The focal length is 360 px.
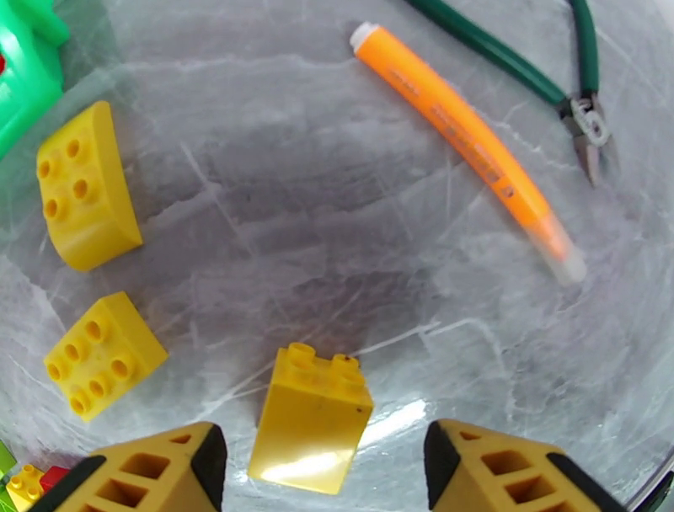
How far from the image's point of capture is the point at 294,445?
0.10 meters

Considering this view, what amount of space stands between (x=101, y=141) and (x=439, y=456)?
14.8 centimetres

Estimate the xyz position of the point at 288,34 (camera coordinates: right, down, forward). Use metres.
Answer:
(-0.015, -0.091, 0.118)

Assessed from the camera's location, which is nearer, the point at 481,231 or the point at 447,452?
the point at 447,452

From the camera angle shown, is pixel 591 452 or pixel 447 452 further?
pixel 591 452

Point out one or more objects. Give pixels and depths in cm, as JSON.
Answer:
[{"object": "table", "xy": [338, 218], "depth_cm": 12.5}, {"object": "yellow brick", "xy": [310, 417], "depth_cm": 9.7}, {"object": "orange pen", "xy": [472, 152], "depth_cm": 11.7}]

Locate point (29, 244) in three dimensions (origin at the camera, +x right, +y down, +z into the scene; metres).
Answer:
(-0.138, -0.009, 0.117)

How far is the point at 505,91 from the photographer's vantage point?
0.12 m

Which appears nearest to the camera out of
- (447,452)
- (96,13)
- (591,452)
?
(447,452)

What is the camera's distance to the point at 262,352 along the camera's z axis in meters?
0.13

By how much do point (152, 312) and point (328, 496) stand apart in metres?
0.11

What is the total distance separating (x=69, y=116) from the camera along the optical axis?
0.11 m

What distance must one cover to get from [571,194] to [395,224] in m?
0.09

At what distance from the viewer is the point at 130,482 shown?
54 mm

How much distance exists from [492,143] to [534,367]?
0.328ft

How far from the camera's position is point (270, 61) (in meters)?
0.12

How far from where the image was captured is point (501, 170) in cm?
11.4

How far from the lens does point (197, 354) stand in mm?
126
